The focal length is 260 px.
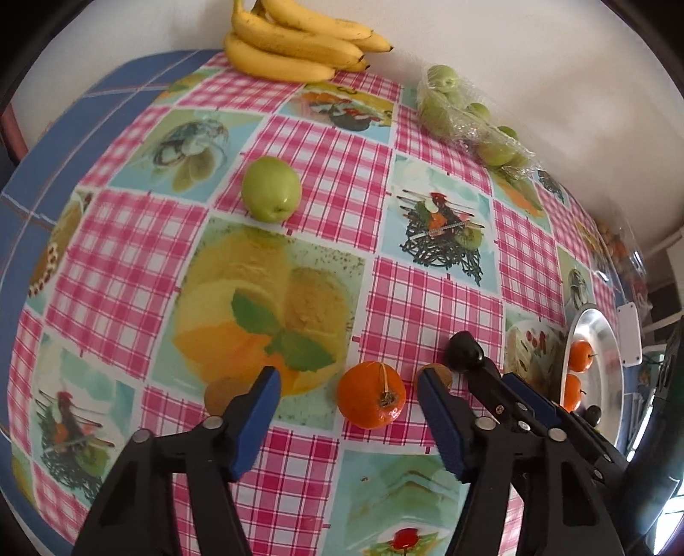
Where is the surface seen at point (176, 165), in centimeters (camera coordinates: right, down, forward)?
(-14.3, -11.5, 16.6)

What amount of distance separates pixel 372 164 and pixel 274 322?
163 mm

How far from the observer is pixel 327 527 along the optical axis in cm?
11.9

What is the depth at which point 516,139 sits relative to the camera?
273 millimetres

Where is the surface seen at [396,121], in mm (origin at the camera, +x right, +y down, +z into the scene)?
(58, -208, 250)

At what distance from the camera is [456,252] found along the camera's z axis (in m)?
0.208

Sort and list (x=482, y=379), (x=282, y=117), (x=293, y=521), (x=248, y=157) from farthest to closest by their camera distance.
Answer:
(x=282, y=117) > (x=248, y=157) > (x=482, y=379) > (x=293, y=521)

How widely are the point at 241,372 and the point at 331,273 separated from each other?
0.085m

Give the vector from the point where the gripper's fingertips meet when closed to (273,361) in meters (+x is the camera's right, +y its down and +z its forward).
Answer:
(-0.042, 0.000, 0.016)

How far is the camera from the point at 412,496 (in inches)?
5.42

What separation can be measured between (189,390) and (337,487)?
10.5 centimetres

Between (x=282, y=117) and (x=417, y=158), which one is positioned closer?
(x=282, y=117)

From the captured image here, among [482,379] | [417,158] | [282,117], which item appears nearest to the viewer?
[482,379]

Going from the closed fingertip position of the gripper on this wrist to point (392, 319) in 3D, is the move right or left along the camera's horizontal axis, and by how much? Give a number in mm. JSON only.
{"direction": "right", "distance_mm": 31}

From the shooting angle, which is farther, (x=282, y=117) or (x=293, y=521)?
(x=282, y=117)

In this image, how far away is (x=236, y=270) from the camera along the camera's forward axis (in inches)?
6.12

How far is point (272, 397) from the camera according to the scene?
94 mm

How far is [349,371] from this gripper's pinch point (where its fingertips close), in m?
0.006

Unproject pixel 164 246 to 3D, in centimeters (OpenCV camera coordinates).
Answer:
(-12.5, -3.8, 14.6)

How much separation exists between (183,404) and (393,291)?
0.507 ft

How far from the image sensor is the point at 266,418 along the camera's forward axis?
0.084 metres

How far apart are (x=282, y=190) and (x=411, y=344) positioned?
12.8 centimetres

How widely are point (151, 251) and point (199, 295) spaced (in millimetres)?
53

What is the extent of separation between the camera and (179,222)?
153 millimetres

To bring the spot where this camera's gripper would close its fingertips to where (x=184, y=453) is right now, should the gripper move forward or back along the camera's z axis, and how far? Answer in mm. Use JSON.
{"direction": "back", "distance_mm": 79}

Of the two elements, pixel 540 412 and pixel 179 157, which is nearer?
pixel 540 412

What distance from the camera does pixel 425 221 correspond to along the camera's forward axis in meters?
0.209
